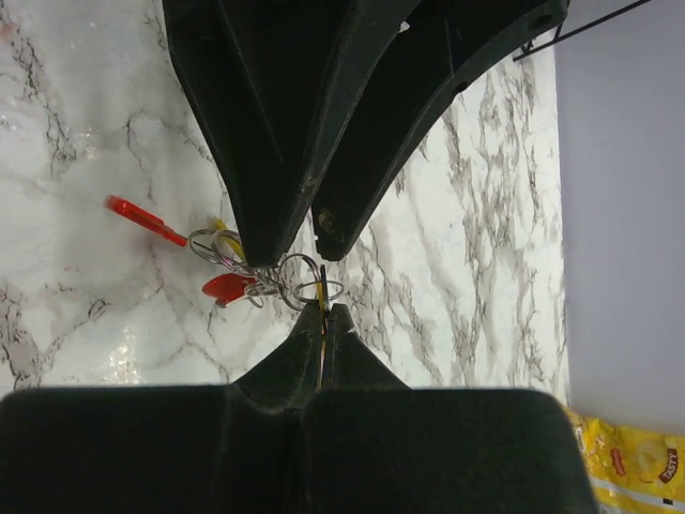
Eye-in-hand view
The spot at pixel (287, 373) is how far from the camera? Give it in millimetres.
~87 mm
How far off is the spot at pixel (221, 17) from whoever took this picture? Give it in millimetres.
~116 mm
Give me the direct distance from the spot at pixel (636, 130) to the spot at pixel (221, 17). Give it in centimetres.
~58.3 cm
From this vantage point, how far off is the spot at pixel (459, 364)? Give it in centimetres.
~45.1 cm
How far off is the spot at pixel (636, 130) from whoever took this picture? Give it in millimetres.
~526 mm
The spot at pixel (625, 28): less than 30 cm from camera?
no
